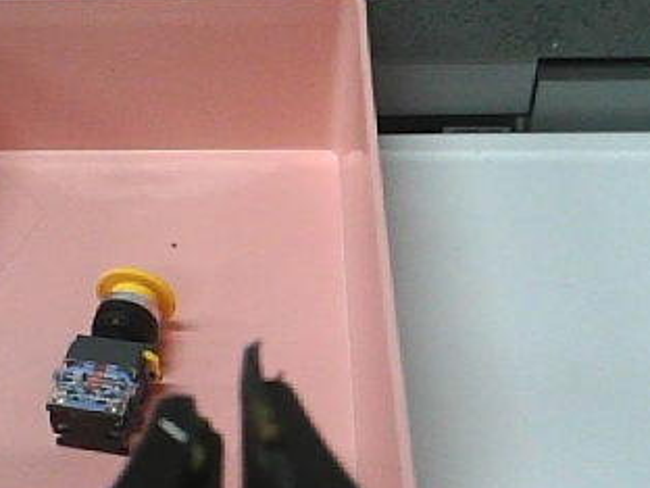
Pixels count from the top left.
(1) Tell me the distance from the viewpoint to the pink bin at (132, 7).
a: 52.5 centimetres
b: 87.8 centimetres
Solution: a
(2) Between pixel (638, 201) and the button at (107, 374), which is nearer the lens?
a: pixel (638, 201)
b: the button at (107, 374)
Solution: b
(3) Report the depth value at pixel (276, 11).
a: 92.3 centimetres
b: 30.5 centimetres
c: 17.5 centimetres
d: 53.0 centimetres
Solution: d
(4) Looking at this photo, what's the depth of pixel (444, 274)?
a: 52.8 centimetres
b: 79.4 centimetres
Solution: a
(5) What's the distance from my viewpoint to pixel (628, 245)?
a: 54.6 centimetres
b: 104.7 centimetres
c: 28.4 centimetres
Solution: a
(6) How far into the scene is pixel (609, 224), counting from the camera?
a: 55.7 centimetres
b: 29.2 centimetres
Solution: a
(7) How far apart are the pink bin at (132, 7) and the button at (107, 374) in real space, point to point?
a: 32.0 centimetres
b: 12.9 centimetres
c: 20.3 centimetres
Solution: c
